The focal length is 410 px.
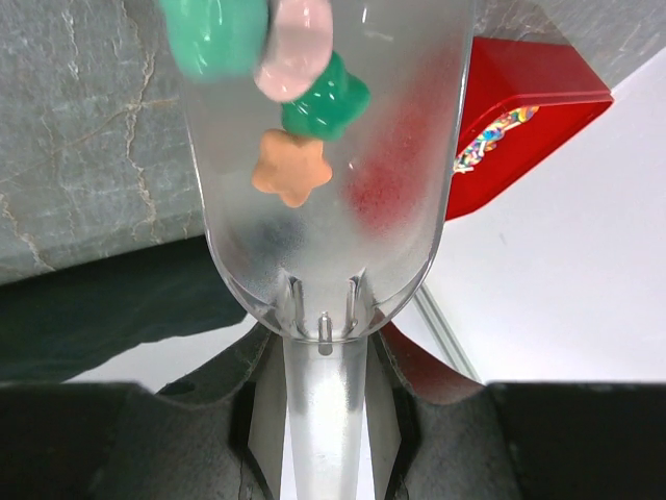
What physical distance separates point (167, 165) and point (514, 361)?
67.7cm

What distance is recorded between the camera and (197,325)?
473 mm

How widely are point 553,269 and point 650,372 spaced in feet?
0.600

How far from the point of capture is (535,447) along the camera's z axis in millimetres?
31

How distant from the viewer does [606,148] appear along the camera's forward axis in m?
0.537

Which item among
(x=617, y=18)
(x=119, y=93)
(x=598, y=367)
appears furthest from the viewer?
(x=598, y=367)

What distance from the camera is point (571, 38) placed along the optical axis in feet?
1.099

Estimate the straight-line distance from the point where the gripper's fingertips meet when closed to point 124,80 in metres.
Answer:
0.134

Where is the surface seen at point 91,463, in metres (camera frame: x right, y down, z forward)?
(-0.018, 0.016, 0.030)

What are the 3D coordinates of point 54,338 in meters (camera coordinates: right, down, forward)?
(-0.214, 0.067, 0.311)

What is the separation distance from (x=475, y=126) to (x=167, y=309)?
11.94 inches

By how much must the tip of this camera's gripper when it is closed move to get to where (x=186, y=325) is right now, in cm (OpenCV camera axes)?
(-16.0, 6.3, 30.5)

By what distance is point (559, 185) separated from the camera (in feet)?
1.947

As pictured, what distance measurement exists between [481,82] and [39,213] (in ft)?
0.904

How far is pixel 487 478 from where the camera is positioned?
2.9cm

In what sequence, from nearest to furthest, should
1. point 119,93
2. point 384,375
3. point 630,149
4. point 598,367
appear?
point 384,375 < point 119,93 < point 630,149 < point 598,367

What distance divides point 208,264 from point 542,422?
0.333 metres

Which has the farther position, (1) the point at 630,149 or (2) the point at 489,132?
(1) the point at 630,149

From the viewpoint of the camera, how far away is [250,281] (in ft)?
0.333

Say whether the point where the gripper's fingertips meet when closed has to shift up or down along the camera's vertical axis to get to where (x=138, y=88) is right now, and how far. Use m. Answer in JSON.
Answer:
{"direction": "up", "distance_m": 0.095}

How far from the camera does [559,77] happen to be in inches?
11.82

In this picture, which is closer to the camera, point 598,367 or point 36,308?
point 36,308

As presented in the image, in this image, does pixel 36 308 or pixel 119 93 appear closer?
pixel 119 93

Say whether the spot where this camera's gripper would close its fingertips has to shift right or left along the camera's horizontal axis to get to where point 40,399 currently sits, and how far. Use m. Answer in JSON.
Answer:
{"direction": "left", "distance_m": 0.022}

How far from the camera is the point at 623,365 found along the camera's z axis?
1.884 ft

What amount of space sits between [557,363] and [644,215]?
0.264 metres

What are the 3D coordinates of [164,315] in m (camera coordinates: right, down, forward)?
(-0.160, 0.062, 0.389)
